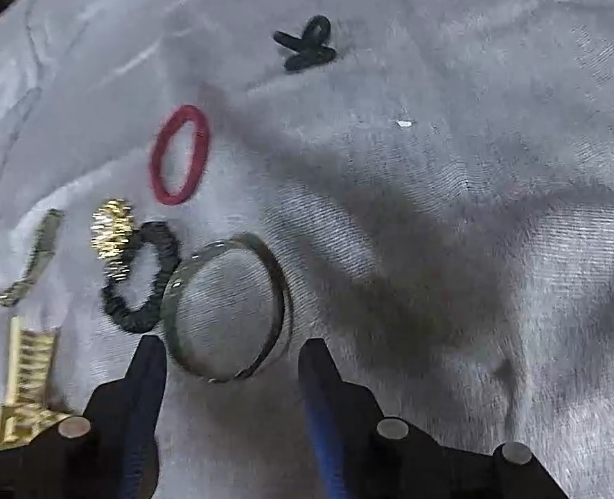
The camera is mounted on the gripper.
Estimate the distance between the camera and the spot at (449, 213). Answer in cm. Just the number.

15.6

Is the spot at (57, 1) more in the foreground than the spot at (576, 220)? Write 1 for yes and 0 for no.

0

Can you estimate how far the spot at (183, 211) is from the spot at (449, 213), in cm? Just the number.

12.8

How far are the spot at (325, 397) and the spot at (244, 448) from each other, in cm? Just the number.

7.6

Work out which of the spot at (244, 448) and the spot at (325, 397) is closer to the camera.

spot at (325, 397)

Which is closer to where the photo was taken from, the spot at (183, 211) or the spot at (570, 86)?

spot at (570, 86)

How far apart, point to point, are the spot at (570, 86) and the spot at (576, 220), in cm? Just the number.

6.5

